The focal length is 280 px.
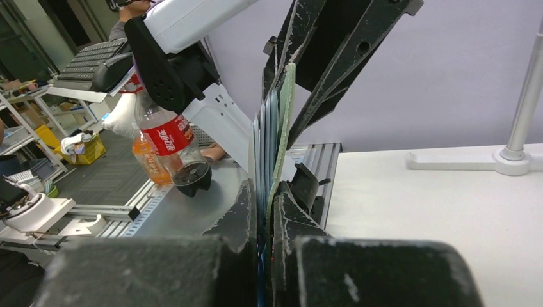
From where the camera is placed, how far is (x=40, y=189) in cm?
265.2

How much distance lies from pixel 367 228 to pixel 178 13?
461 mm

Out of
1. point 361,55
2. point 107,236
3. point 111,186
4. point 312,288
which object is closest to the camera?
point 312,288

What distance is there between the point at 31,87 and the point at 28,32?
104.1cm

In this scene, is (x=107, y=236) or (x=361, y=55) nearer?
(x=361, y=55)

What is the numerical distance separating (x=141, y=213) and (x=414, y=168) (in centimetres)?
68.6

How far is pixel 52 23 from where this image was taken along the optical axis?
4.322 m

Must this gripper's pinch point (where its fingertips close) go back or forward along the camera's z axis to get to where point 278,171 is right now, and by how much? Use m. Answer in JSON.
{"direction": "back", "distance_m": 0.026}

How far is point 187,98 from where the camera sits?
15.21 inches

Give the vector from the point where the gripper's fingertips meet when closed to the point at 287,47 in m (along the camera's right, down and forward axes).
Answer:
(0.013, -0.086, 0.030)

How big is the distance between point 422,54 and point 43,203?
103.5 cm

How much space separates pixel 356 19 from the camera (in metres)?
0.188

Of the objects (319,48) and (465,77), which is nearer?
(319,48)

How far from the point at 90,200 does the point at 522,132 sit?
9.505 feet

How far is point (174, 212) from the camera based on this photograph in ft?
2.325

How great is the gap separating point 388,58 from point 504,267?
42.7 cm

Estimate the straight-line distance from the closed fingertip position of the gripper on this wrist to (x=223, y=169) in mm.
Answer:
675

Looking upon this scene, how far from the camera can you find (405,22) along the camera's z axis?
54.1 centimetres

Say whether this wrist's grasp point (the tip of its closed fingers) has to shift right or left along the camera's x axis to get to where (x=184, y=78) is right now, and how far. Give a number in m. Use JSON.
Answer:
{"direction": "left", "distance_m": 0.114}

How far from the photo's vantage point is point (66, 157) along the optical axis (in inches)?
124.72

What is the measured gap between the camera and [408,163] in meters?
0.612

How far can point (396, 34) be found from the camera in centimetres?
55.9

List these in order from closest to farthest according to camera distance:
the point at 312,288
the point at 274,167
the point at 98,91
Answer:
the point at 312,288
the point at 274,167
the point at 98,91

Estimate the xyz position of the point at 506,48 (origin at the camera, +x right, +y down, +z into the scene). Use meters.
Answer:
(0.445, -0.200, 0.516)

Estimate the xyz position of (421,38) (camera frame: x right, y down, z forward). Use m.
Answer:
(0.302, -0.232, 0.550)

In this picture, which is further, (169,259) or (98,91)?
(98,91)

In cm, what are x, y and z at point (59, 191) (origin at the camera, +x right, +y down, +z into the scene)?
(-215.2, 37.9, 279.9)
